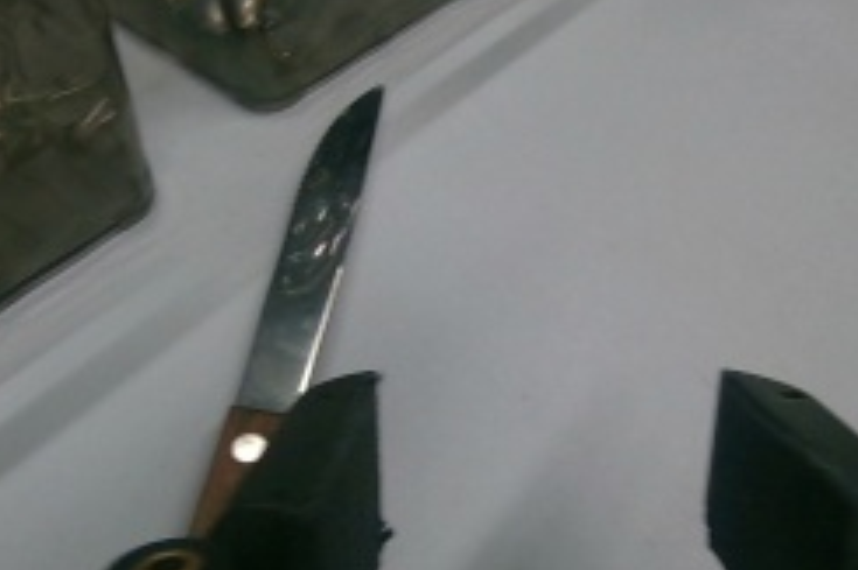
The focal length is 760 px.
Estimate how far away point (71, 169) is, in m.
0.152
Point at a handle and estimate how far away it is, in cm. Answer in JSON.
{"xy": [250, 428], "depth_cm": 14.5}
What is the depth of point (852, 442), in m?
0.080
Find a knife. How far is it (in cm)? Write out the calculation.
Pixel: (316, 236)
Endpoints: (265, 304), (329, 324)
Size in the image = sqrt((329 - 265)^2 + (324 - 304)^2) = 67 px
Actual size: about 1.5 cm
Depth = focal length * actual size / size in the image = 760 * 1.5 / 67 = 17.0 cm
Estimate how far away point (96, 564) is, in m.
0.133
